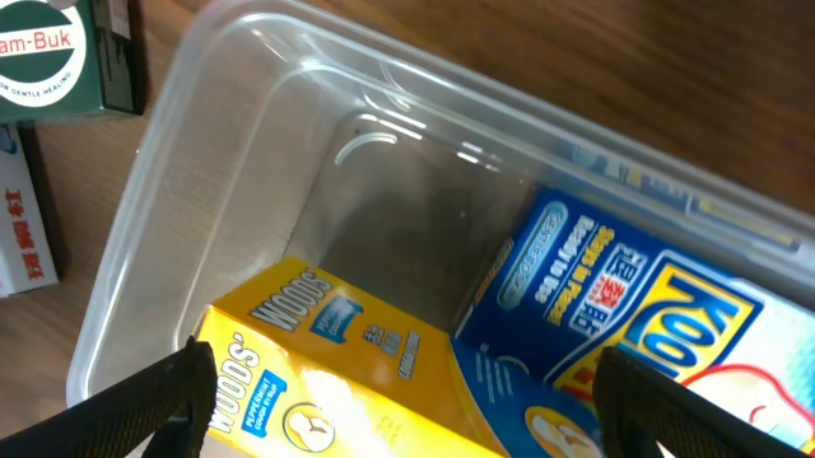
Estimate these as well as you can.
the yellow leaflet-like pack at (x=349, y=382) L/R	left
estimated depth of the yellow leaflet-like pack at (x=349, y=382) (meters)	0.116
